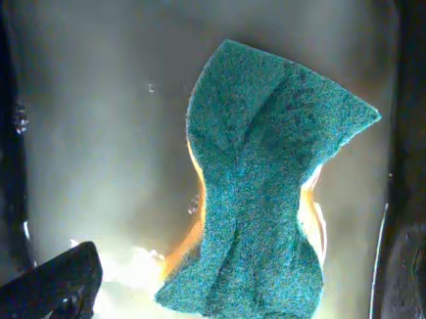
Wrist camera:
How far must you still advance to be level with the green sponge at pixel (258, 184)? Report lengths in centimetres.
3.7 cm
